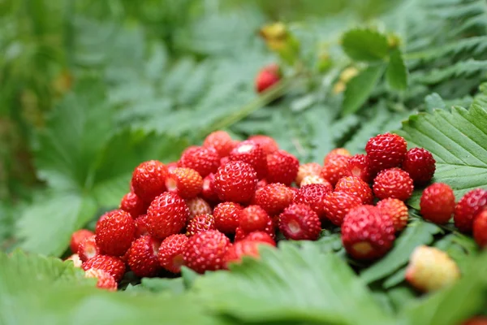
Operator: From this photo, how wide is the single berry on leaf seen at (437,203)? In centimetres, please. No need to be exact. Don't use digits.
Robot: One centimetre.
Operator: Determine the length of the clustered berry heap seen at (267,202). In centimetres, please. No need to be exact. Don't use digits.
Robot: Twelve centimetres.
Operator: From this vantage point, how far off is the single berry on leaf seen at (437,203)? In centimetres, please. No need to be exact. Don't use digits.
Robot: Eighteen centimetres.
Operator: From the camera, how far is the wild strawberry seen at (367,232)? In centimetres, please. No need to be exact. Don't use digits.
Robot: Seventeen centimetres.
